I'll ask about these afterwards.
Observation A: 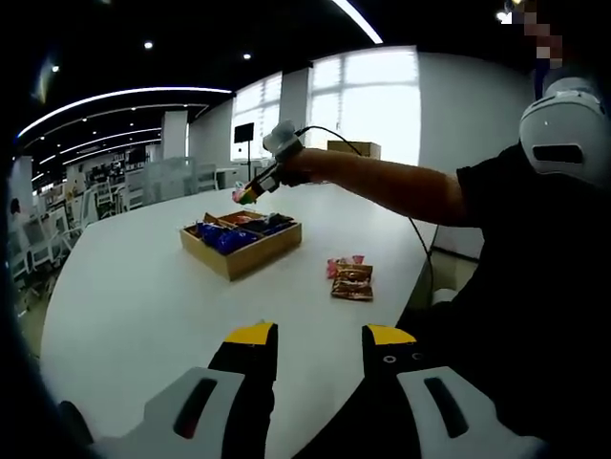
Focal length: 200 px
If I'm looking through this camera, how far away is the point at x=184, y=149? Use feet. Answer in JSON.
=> {"answer_ft": 14.0}
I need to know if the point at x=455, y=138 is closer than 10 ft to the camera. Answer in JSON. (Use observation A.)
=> {"answer": true}
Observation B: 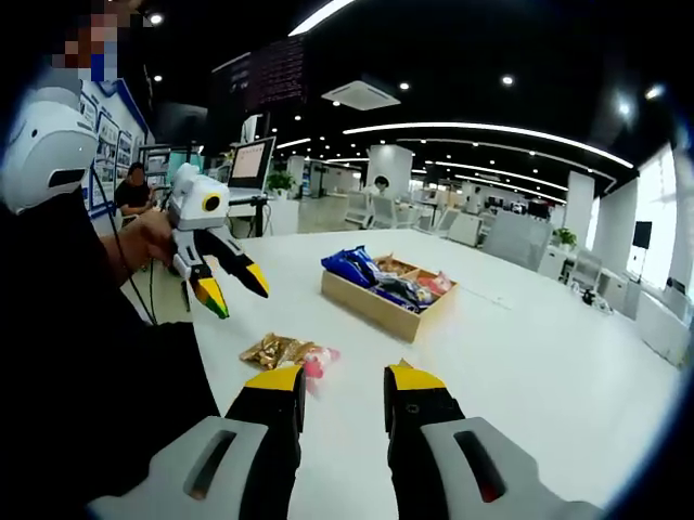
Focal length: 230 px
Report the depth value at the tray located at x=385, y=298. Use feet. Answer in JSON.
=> {"answer_ft": 1.1}
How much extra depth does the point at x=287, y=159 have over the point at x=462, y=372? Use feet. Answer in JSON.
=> {"answer_ft": 15.9}
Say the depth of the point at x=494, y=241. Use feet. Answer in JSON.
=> {"answer_ft": 4.0}
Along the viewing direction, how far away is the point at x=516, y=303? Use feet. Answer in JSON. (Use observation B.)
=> {"answer_ft": 1.5}
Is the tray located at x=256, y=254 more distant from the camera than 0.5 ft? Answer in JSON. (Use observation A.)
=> {"answer": true}
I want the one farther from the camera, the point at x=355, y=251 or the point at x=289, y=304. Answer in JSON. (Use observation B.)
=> {"answer": "point at x=355, y=251"}
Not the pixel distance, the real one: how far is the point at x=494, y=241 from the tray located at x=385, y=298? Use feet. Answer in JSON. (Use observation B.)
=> {"answer_ft": 4.0}
